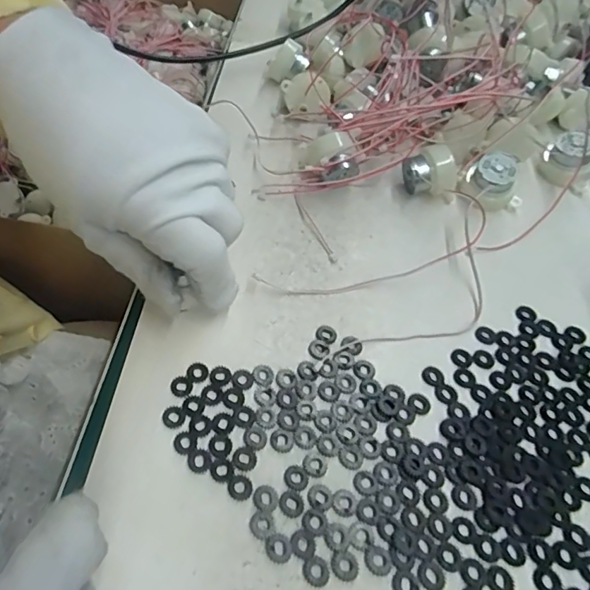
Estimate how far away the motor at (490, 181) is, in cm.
32.2
